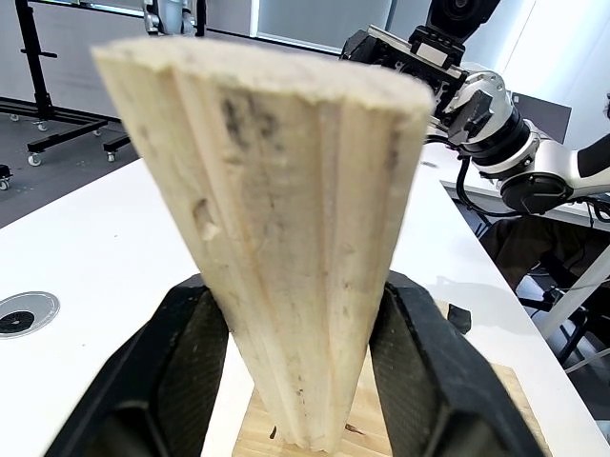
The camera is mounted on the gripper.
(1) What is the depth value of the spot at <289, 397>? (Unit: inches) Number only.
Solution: 3.9
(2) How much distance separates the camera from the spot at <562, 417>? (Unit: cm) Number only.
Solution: 27.8
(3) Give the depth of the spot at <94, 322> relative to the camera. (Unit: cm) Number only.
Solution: 25.3
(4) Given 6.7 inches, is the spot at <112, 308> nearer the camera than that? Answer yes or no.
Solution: no
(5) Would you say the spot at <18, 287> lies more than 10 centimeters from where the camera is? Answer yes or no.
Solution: yes
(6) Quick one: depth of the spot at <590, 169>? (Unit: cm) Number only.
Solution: 30.5
